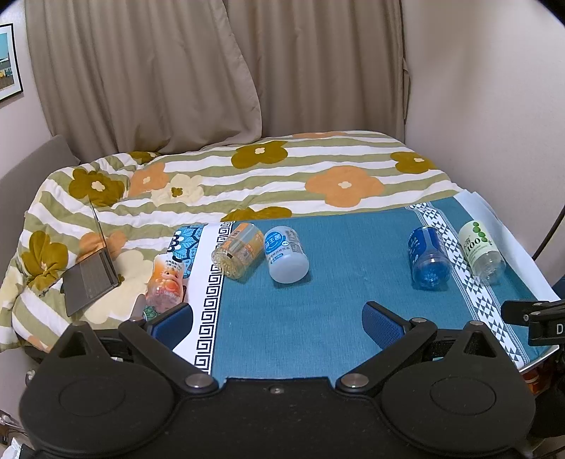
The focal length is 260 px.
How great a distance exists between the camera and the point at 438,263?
33.3 centimetres

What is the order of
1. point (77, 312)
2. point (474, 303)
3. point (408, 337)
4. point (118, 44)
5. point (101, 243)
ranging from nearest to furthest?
point (408, 337) → point (474, 303) → point (77, 312) → point (101, 243) → point (118, 44)

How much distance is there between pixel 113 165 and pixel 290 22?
1269 millimetres

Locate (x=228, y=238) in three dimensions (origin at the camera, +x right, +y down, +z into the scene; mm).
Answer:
(-79, -9, 421)

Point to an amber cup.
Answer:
(237, 252)

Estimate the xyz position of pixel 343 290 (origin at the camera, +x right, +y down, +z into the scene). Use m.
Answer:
(0.102, 0.070, 0.393)

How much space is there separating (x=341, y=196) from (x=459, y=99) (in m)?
0.764

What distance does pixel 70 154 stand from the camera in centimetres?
123.1

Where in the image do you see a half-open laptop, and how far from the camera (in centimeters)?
(92, 279), 70.6 centimeters

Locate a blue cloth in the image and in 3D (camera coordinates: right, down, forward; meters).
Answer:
[335, 282], at (0.093, 0.060, 0.405)

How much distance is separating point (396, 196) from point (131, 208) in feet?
3.466

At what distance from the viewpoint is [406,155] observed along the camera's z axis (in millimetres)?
1078

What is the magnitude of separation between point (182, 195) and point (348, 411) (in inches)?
43.66

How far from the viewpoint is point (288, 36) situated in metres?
1.083

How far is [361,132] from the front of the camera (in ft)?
4.491

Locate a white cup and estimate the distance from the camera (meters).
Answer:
(286, 254), 0.378 meters

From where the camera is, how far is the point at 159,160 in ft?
4.201

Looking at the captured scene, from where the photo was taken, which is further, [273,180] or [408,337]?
[273,180]

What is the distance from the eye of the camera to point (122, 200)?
1088 mm

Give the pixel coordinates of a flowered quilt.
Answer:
[283,177]

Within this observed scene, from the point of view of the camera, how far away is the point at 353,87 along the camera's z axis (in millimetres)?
1303

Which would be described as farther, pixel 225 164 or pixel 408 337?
pixel 225 164

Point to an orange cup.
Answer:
(166, 282)
